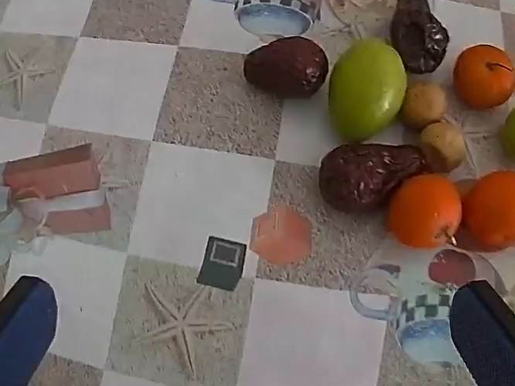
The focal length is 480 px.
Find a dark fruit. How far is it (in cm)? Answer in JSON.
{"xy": [359, 177], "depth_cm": 21.5}
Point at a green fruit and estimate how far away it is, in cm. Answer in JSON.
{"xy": [367, 80], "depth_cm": 23.1}
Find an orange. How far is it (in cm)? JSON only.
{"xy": [424, 212], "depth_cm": 20.7}
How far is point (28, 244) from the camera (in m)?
0.240
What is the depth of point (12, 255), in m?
0.238
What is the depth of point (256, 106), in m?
0.264
